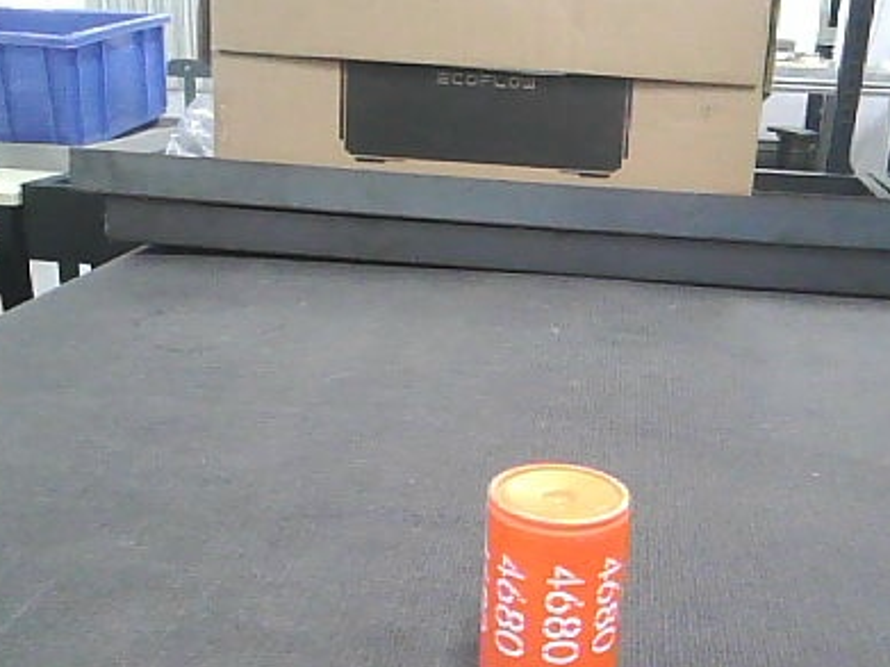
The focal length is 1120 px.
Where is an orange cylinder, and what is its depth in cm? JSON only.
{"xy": [556, 549], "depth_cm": 34.1}
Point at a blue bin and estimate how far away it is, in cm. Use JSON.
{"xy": [60, 76], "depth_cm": 146.9}
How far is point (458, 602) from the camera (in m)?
0.44
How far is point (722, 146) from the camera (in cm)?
92.6
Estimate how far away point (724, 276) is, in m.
0.95
